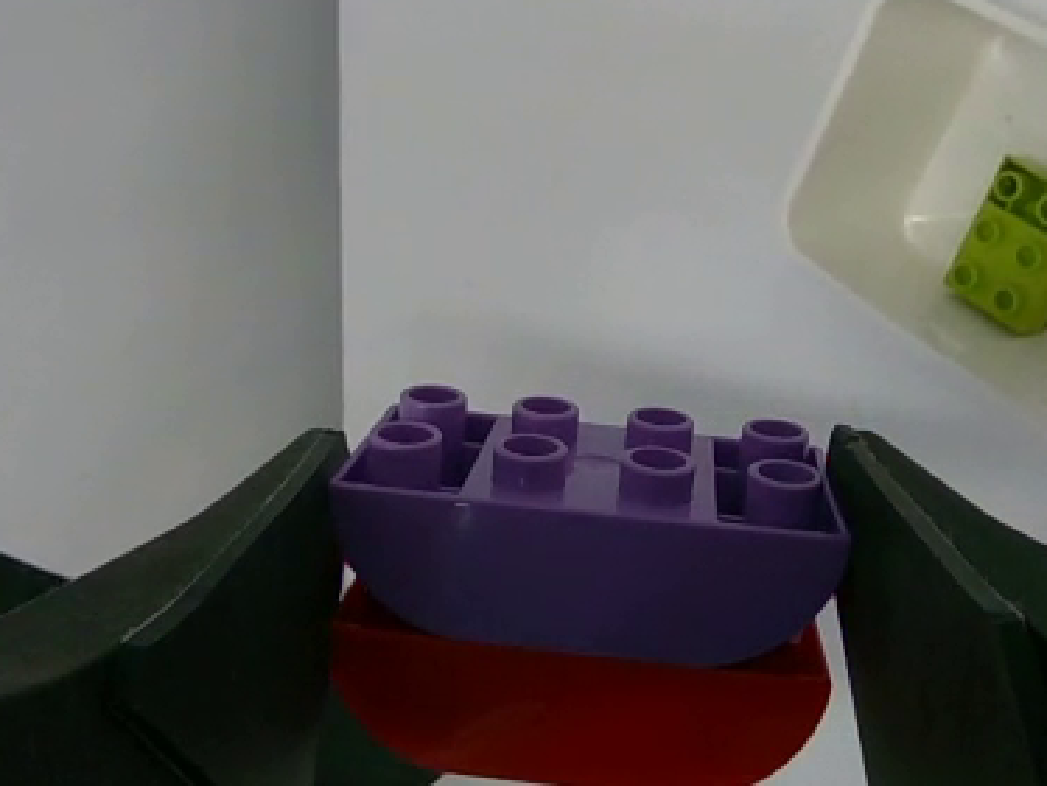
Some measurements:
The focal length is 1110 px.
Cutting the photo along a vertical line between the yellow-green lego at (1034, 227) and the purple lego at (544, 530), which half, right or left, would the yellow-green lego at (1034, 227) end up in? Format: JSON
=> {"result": "right"}
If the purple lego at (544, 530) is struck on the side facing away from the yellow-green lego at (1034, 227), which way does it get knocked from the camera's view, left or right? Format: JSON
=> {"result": "right"}
